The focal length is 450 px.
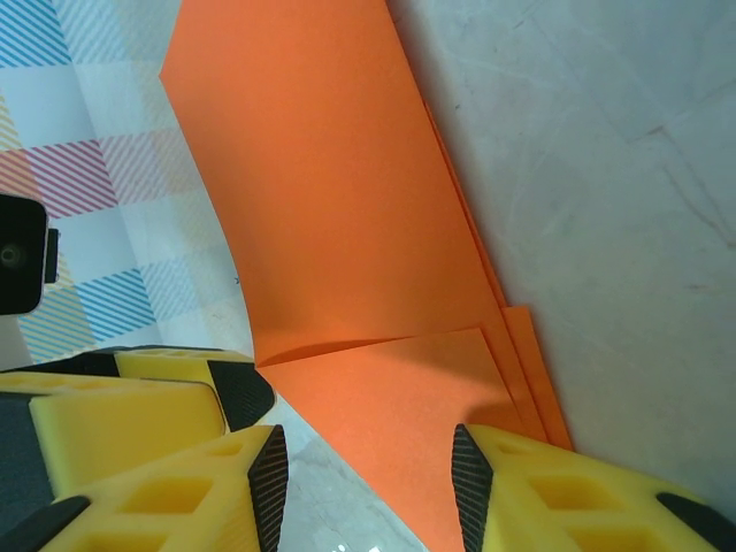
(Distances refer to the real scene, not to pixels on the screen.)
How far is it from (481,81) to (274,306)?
0.095 meters

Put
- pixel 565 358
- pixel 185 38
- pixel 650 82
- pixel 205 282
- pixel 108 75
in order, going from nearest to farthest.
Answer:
pixel 650 82, pixel 565 358, pixel 185 38, pixel 205 282, pixel 108 75

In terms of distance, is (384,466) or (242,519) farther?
(384,466)

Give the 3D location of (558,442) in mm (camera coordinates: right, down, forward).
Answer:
(34, 29, 78)

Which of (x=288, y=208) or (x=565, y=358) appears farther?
(x=288, y=208)

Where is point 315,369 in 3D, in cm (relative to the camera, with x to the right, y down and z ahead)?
(-1.3, 2.7, 13.0)

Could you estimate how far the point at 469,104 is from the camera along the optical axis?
7.3 cm

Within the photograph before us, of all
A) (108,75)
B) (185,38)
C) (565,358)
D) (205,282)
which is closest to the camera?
(565,358)

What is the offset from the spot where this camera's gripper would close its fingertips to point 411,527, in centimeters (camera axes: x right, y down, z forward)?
(1.2, 3.4, 3.1)

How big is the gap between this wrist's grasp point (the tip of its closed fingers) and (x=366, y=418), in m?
0.027

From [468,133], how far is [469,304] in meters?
0.030

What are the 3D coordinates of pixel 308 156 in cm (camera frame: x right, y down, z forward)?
(-1.3, -2.9, 10.8)

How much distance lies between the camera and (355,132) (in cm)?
9.4

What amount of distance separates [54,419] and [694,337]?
11.8cm

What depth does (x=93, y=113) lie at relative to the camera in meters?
0.464

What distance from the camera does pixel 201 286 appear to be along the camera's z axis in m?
0.288

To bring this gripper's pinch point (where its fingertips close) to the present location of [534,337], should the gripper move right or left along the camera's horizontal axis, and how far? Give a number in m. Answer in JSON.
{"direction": "right", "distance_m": 0.027}

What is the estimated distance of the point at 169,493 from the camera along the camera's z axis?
7.2 centimetres

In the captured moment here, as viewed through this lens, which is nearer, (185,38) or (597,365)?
(597,365)

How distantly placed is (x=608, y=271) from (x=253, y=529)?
0.066 m

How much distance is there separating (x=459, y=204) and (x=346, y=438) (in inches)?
3.19

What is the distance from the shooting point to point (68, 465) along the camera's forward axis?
3.80 inches

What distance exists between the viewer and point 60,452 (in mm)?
96

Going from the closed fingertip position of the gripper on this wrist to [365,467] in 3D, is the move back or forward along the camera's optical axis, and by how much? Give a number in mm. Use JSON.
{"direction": "forward", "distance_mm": 36}

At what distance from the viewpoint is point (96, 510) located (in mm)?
61

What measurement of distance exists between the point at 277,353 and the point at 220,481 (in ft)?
0.254

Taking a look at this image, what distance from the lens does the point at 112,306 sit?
24.03 inches
